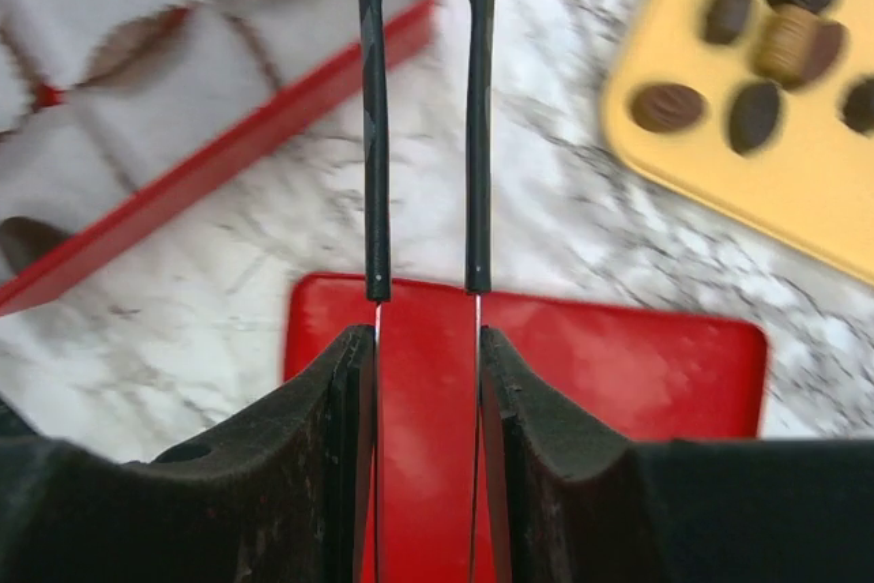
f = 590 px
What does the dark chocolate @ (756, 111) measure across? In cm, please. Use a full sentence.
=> The dark chocolate @ (756, 111) has a width of 2.4 cm.
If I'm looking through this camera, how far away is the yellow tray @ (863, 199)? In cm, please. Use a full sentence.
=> The yellow tray @ (863, 199) lies at roughly 30.5 cm from the camera.
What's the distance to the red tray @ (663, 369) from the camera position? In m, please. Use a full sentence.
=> From the viewpoint of this photo, the red tray @ (663, 369) is 0.311 m away.
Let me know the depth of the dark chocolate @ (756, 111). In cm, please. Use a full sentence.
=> The estimated depth of the dark chocolate @ (756, 111) from the camera is 28.4 cm.
